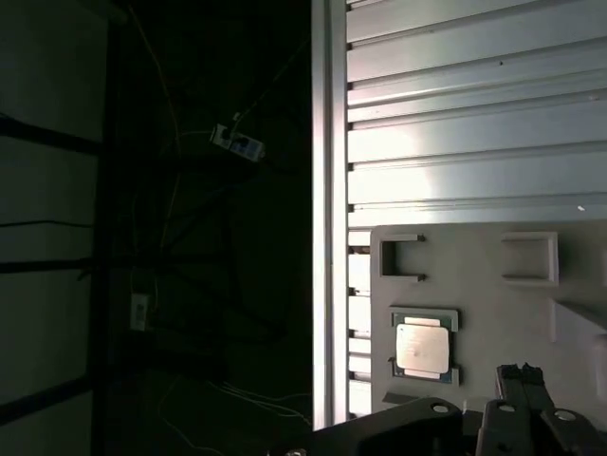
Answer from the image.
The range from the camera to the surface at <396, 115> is 293 mm.
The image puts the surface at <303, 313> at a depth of 1148 mm.
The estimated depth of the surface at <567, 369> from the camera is 234 mm.
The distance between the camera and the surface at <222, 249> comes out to 1284 mm.
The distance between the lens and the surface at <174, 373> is 1379 mm.
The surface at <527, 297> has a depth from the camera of 243 mm.
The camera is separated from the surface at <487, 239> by 253 mm.
